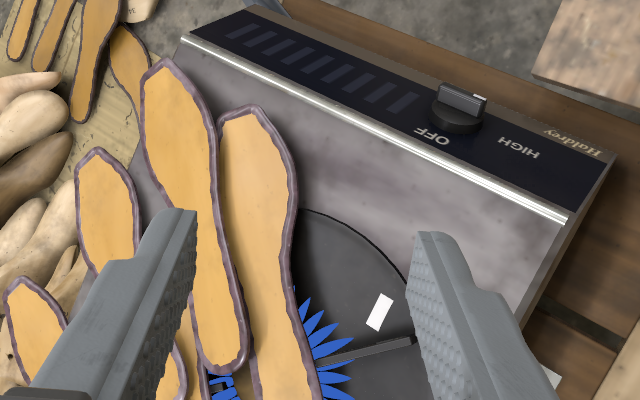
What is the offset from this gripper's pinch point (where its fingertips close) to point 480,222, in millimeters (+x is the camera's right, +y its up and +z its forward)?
(106, 0, 223)

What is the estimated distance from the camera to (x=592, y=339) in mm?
458

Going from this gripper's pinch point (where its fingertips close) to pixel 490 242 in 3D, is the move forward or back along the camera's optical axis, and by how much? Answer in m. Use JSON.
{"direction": "forward", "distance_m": 0.220}

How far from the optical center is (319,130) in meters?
0.439

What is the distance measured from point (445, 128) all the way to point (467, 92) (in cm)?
2.9

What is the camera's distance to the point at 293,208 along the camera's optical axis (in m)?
0.426

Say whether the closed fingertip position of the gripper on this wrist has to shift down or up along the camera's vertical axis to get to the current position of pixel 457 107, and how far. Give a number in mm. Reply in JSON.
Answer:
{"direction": "up", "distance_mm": 79}

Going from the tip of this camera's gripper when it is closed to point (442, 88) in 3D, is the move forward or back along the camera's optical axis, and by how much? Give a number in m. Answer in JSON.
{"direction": "forward", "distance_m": 0.265}

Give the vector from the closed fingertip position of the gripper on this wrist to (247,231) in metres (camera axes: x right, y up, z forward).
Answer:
(-0.049, -0.009, 0.278)

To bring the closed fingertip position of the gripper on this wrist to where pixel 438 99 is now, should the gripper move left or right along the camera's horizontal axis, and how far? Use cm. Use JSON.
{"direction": "right", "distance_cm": 8.9}

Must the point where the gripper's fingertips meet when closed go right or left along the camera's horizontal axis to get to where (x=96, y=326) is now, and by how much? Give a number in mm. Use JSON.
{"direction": "left", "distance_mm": 35}

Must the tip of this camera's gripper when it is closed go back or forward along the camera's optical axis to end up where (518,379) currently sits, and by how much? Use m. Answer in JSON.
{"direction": "back", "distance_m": 0.057}

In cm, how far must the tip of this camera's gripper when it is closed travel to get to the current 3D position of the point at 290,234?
26.5

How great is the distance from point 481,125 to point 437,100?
0.117 feet

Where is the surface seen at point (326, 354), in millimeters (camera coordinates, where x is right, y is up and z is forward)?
(4, -107, 421)

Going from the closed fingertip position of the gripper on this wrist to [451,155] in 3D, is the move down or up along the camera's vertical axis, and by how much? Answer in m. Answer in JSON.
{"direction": "up", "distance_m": 0.044}

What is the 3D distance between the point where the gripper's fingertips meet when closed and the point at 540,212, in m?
0.250

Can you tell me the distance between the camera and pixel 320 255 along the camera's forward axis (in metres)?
0.434

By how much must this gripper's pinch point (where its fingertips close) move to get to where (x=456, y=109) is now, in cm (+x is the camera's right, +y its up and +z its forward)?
(10.0, 7.8, 26.6)

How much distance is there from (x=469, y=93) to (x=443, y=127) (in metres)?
0.029
